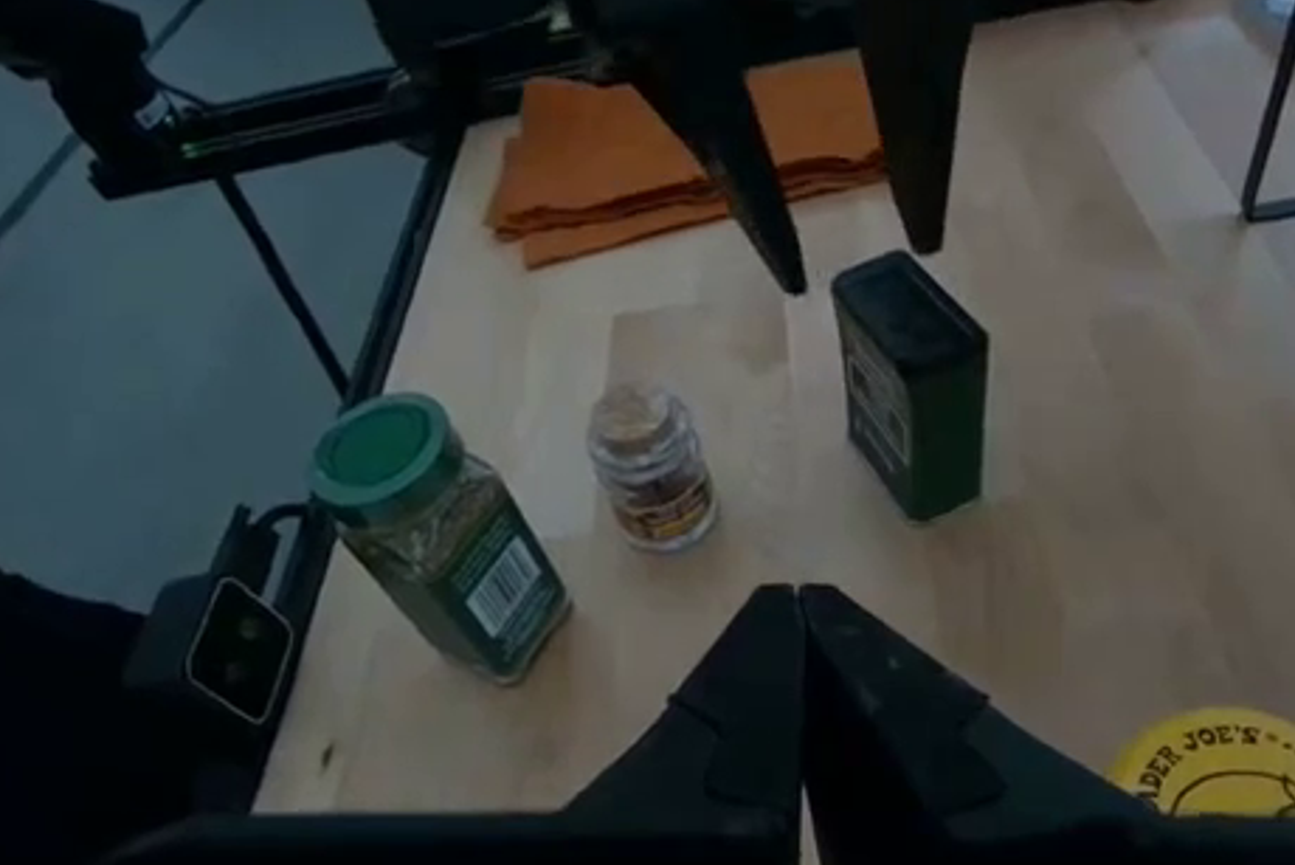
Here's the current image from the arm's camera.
(1) Any idea how wide the green-lidded jar near (412, 494) is?
(A) 1.0in
(B) 2.0in
Solution: B
(2) Camera distance of the green-lidded jar near (412, 494)?
(A) 10.4in
(B) 7.2in
Solution: A
